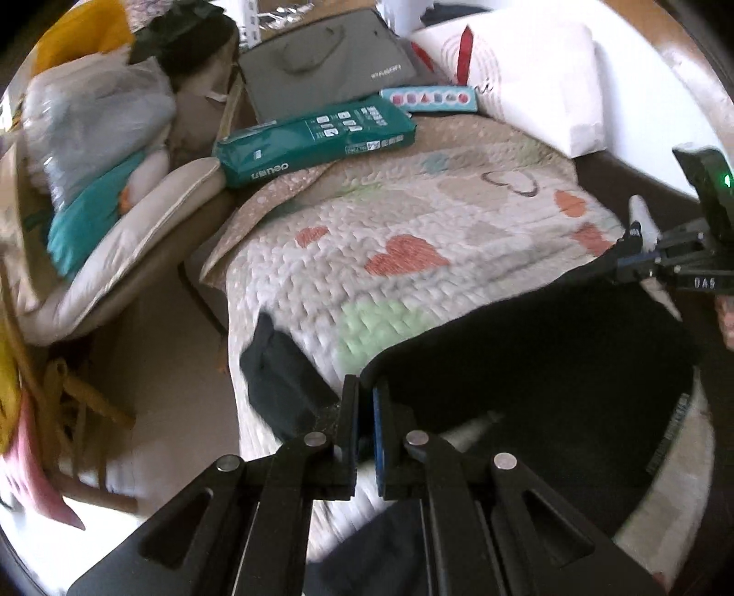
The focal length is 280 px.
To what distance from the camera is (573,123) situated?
1.151ft

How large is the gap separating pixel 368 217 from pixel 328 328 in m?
0.178

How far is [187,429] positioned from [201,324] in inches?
12.07

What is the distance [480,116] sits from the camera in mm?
480

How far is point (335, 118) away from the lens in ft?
1.336

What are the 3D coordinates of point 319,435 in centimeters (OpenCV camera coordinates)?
(-1.4, 3.9, 8.0)

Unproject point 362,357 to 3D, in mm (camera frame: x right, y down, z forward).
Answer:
(-2, 44, 247)

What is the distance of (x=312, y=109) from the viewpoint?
49.9cm

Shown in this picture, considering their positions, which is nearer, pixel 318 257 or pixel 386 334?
pixel 386 334

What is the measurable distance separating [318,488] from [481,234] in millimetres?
348

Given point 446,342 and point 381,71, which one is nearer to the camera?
point 446,342

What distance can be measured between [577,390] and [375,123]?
0.468 metres

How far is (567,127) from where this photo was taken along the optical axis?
36.4 cm

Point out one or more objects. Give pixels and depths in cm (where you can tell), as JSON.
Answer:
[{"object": "black pants", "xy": [542, 366], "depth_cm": 20.2}, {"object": "dark leg", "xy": [280, 389]}]

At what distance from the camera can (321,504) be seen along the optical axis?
0.180m

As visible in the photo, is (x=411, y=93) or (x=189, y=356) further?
(x=189, y=356)

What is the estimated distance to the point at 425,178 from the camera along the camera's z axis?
43.6 centimetres

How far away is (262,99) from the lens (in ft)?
1.618
